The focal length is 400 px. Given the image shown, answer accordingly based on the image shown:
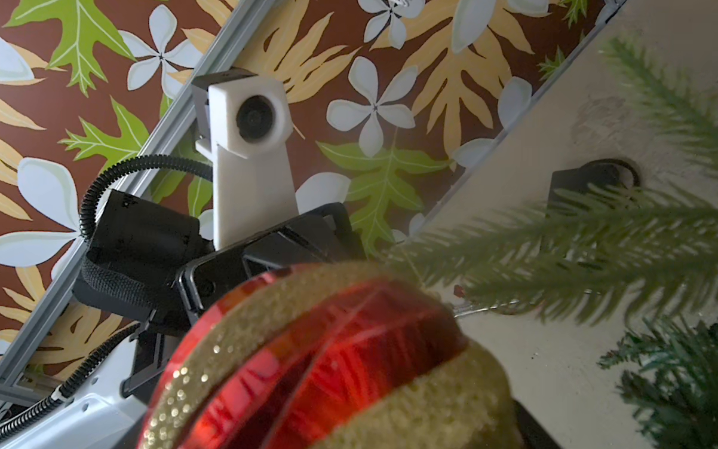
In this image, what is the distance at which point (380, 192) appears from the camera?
68.7 centimetres

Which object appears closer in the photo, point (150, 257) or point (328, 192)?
point (150, 257)

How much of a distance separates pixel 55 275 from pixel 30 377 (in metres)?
0.184

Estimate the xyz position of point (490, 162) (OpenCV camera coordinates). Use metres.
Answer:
(0.202, -0.093, 0.642)

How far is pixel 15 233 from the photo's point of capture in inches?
19.95

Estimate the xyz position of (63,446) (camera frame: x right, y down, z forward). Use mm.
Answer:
(-218, 151, 288)

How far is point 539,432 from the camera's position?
75 mm

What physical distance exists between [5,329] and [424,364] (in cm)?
74.8

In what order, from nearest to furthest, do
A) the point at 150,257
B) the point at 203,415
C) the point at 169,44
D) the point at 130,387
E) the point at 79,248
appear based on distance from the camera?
1. the point at 203,415
2. the point at 150,257
3. the point at 130,387
4. the point at 169,44
5. the point at 79,248

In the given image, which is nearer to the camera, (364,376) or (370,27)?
(364,376)

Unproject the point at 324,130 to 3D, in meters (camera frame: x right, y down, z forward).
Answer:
(-0.054, -0.133, 0.594)

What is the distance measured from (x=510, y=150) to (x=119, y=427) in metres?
0.579

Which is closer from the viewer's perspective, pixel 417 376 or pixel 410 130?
pixel 417 376

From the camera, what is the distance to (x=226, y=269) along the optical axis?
0.192 m

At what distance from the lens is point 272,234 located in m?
0.207

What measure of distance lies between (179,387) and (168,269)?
0.203m

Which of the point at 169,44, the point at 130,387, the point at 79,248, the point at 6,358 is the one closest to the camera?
the point at 130,387

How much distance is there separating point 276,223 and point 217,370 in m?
0.161

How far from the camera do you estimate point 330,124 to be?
59.3cm

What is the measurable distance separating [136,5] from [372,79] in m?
0.317

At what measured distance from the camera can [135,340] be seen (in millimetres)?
298

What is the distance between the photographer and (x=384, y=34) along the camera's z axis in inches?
21.93

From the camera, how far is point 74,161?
0.490m
